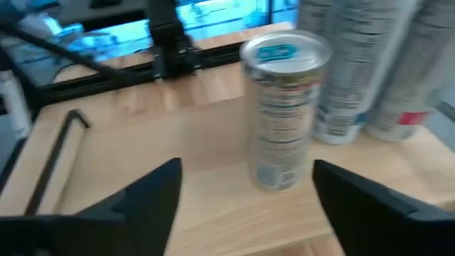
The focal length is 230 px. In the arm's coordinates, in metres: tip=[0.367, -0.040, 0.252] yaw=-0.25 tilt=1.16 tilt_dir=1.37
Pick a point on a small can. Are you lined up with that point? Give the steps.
Small can: at (285, 56)
Going straight down, the gripper lands at: (259, 249)
Error right in the picture ≈ 0.024 m
Error up in the picture ≈ 0.065 m
Picture right, in the arm's axes = (cos(yaw), sin(yaw)) = (cos(-0.25), sin(-0.25)) = (0.969, -0.247)
Picture up, in the arm's axes = (-sin(yaw), cos(yaw)) = (0.247, 0.969)
Move = error right × picture right + error up × picture up = 0.024 × (0.969, -0.247) + 0.065 × (0.247, 0.969) = (0.039, 0.057) m
New position = tip + move = (0.367, -0.040) + (0.039, 0.057) = (0.406, 0.017) m
Distance to move = √(0.039² + 0.057²) = 0.069 m
Lined up (within 0.02 m)? 0.069 ≥ 0.02, so no
